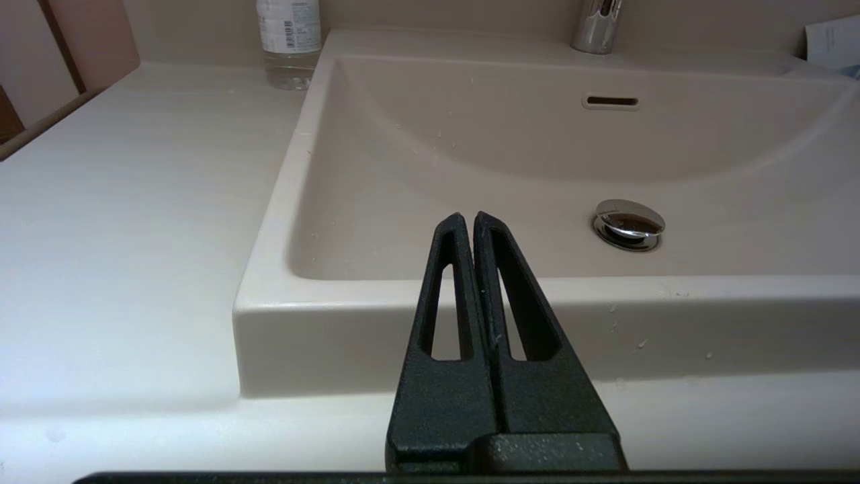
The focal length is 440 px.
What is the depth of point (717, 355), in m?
0.214
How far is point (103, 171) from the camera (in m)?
0.344
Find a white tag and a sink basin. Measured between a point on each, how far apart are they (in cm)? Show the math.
White tag: pixel (293, 25), depth: about 46.2 cm
Sink basin: pixel (521, 130), depth: about 48.5 cm
Gap across the image: about 26.5 cm
Depth gap = 48.5 - 46.2 = 2.3 cm
Straight-line distance = sqrt(gap across the image^2 + depth gap^2) = sqrt(26.5^2 + 2.3^2) = 26.6 cm
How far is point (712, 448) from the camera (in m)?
0.196
